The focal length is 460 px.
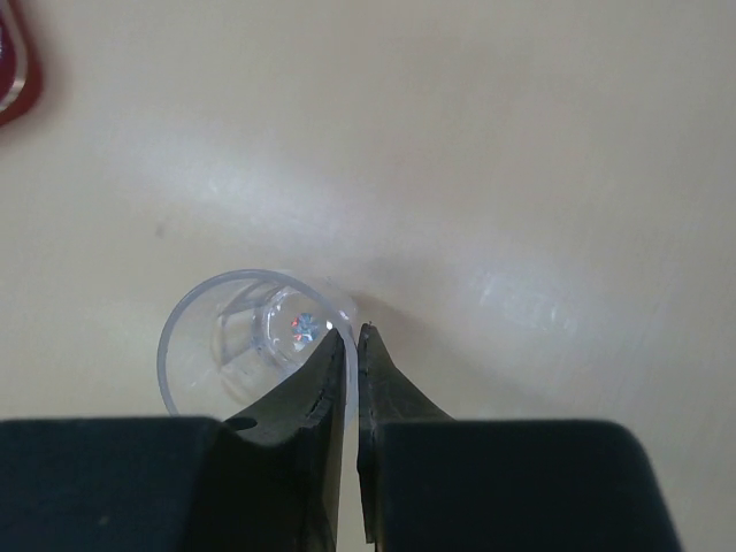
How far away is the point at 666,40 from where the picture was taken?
0.740 ft

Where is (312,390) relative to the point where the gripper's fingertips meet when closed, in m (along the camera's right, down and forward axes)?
(-0.006, 0.003, -0.058)

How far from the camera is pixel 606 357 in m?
0.225

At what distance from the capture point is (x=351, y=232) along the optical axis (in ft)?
0.799

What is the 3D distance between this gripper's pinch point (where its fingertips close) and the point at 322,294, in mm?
92

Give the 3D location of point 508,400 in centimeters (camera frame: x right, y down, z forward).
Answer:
(7.1, 6.2, 23.1)

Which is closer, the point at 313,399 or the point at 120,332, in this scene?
the point at 313,399

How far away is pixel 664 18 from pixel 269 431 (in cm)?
27.4

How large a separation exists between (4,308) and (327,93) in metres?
0.231

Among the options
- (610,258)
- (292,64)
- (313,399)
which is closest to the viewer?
(313,399)

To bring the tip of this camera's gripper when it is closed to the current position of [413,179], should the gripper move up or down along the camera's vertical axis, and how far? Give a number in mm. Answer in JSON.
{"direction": "up", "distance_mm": 72}

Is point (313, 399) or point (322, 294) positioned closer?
point (313, 399)

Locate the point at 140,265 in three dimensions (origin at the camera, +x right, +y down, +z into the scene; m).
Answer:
(-0.131, -0.008, 0.259)

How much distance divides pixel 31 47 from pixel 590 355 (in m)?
0.364

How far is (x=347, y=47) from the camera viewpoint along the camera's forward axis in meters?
0.247

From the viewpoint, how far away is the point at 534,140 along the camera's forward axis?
23.3 cm

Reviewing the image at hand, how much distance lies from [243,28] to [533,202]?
0.188 m

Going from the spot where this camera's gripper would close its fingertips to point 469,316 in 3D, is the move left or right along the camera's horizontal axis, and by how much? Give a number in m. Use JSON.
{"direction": "right", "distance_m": 0.056}

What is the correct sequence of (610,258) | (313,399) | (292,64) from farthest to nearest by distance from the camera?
(292,64) > (610,258) > (313,399)

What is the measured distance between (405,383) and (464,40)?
210 millimetres

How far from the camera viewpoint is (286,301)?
0.234 meters

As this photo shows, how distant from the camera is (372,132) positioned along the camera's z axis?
244mm

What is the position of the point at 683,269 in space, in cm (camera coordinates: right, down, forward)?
(15.4, -0.5, 22.2)

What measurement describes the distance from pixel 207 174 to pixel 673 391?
268 mm

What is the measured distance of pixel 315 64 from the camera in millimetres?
249

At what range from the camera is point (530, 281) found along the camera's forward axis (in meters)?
0.231

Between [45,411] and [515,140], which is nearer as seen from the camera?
[515,140]
